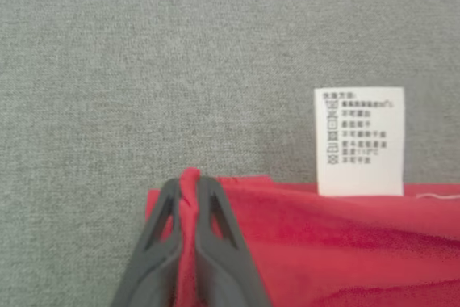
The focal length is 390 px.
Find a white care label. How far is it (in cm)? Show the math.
Location: (361, 120)
Edge pixels: (316, 142), (403, 140)
Apparent size = sqrt((403 - 316)**2 + (142 - 140)**2) = 87 px
True size ~ 2.8 cm
Depth = focal length * true size / apparent size = 390 * 2.8 / 87 = 12.6 cm
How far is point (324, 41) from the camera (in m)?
0.192
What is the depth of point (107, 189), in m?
0.143
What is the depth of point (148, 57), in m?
0.176
